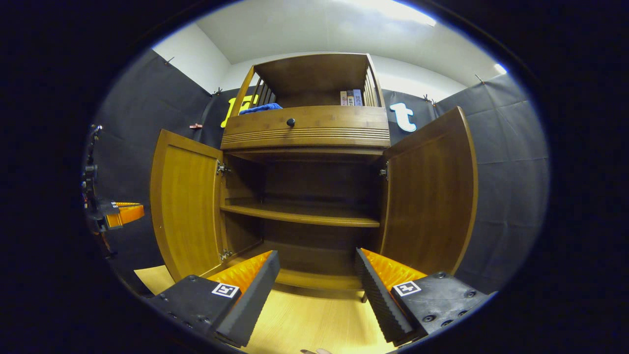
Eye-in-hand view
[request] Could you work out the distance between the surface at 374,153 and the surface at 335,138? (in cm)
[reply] 11.7 centimetres
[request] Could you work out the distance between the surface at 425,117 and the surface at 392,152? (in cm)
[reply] 96.4 centimetres
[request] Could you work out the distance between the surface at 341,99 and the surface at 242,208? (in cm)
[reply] 68.8 centimetres
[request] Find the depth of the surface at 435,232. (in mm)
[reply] 170 millimetres
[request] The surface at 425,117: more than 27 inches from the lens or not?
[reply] yes
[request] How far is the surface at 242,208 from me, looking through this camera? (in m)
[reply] 0.495 metres
